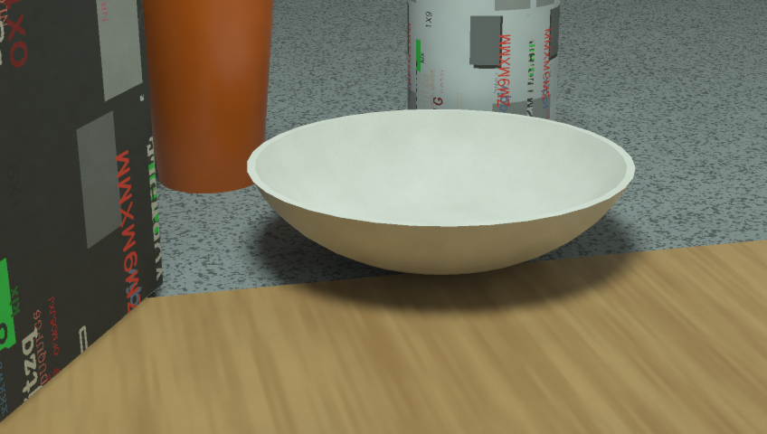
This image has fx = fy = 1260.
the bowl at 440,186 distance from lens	52.7 cm
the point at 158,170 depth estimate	56.2 cm
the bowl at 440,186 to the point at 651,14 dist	45.9 cm
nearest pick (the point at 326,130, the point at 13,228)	the point at 13,228
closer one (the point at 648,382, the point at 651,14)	the point at 648,382
